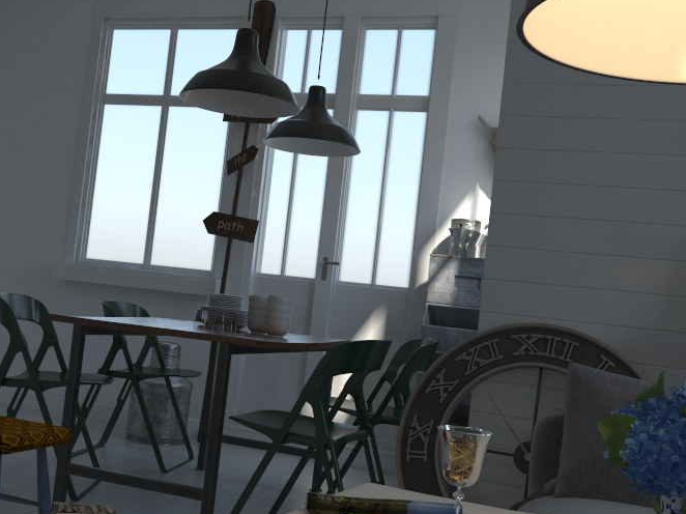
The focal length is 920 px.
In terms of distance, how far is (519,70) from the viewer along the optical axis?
419 centimetres

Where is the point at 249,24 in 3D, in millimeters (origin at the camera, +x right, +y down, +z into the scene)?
(-739, -1831, 7207)

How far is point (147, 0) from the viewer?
295 inches

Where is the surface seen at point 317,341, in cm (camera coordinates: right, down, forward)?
(-14, 45, 485)

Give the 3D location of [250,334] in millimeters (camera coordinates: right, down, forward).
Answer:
(-488, 406, 4806)

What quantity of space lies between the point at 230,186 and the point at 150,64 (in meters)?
1.32

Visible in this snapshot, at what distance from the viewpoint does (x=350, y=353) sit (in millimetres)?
3760

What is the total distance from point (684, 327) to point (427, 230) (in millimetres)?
2902

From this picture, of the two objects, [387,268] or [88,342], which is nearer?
[387,268]

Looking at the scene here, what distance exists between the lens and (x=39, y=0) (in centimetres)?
784

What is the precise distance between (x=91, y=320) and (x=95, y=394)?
1472 millimetres

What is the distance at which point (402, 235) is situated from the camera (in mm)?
6773

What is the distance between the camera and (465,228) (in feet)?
20.8

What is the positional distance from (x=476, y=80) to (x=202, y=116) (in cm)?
220

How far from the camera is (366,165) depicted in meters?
6.90

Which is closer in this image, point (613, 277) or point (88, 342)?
point (613, 277)

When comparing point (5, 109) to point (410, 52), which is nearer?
point (410, 52)

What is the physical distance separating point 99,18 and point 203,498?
494cm

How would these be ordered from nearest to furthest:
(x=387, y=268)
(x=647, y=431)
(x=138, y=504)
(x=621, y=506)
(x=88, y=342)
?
(x=647, y=431) < (x=621, y=506) < (x=138, y=504) < (x=387, y=268) < (x=88, y=342)

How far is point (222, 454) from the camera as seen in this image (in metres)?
6.38

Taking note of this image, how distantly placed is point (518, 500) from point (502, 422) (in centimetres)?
34

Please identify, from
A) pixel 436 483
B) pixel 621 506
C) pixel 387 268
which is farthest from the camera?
pixel 387 268

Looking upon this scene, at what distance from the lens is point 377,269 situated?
268 inches
